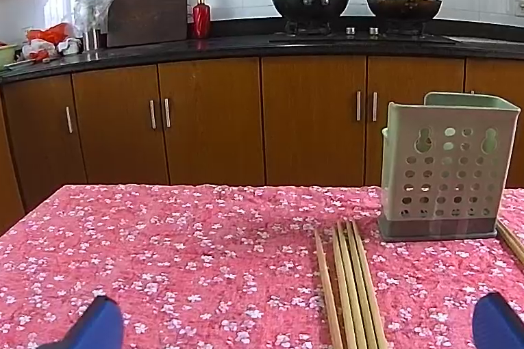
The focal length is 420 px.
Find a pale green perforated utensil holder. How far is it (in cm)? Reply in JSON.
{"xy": [448, 146], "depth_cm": 39.0}
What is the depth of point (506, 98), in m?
1.500
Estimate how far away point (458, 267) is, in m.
0.381
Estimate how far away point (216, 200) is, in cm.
52.9
